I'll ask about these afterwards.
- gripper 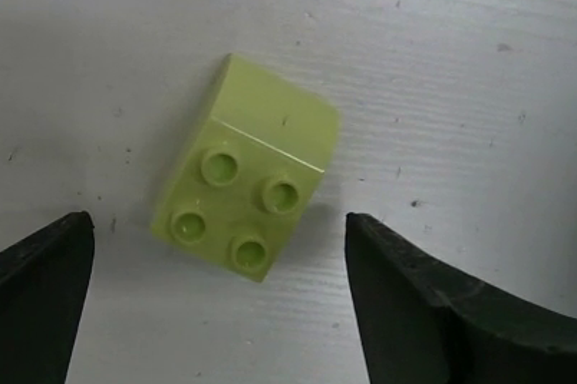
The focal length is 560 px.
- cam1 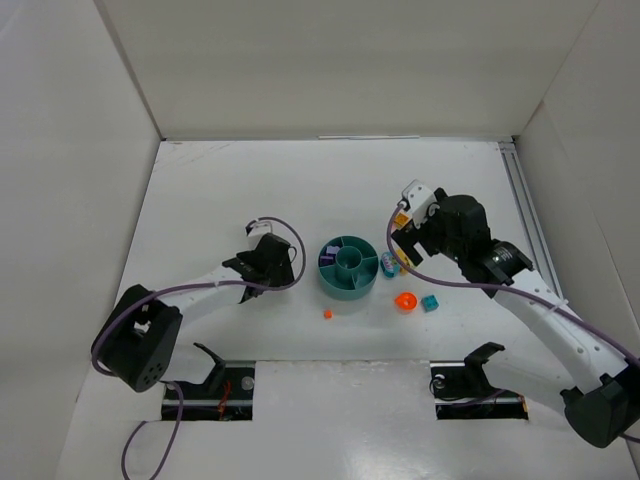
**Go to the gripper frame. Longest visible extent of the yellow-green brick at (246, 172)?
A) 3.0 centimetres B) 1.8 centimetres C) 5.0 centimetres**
C

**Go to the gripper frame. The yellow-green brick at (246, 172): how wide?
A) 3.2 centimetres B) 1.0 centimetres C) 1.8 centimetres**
A

